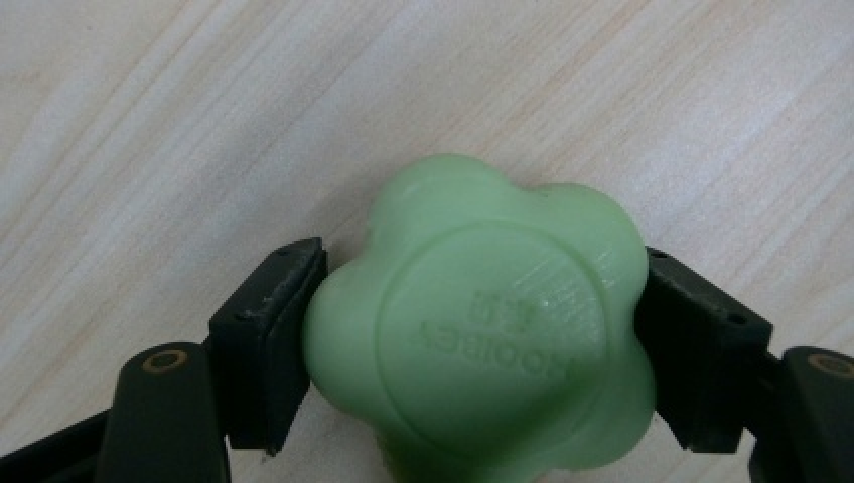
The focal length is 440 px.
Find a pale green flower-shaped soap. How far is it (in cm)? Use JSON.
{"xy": [472, 347], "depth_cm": 7.0}
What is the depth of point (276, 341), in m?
0.07
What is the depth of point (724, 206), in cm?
10.7
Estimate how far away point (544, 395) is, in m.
0.07
